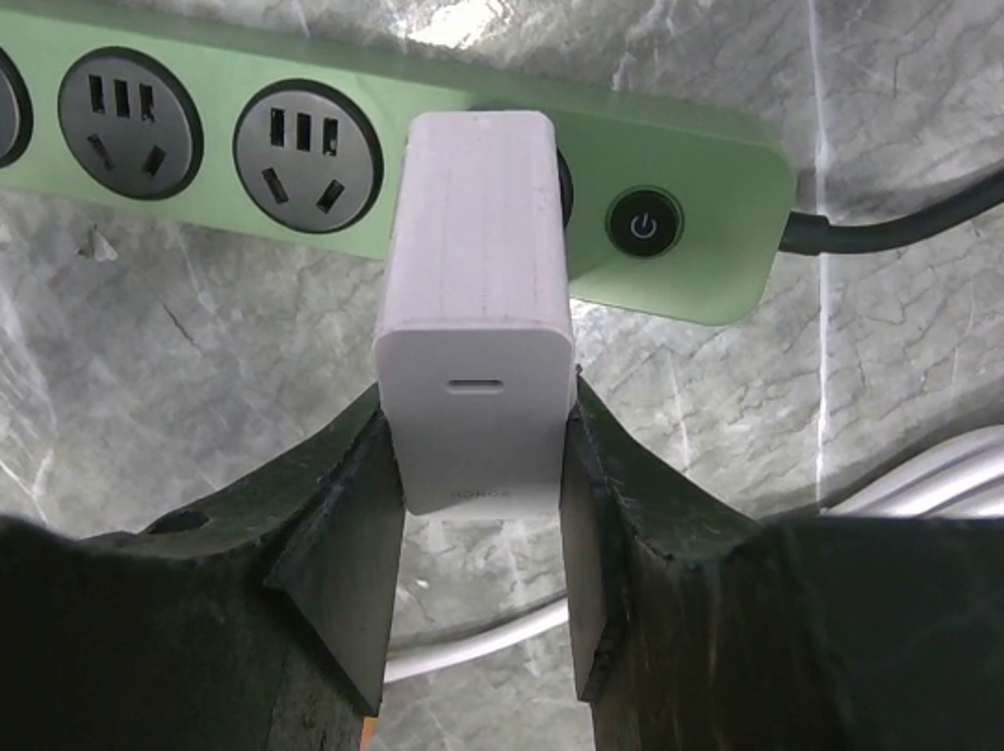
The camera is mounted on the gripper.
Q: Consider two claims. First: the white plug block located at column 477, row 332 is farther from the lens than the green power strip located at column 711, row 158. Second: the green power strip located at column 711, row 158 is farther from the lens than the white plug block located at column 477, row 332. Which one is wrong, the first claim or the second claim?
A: the first claim
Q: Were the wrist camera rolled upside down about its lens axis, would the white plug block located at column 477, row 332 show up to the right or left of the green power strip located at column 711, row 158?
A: right
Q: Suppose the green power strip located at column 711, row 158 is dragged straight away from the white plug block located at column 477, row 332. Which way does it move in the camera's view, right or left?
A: right
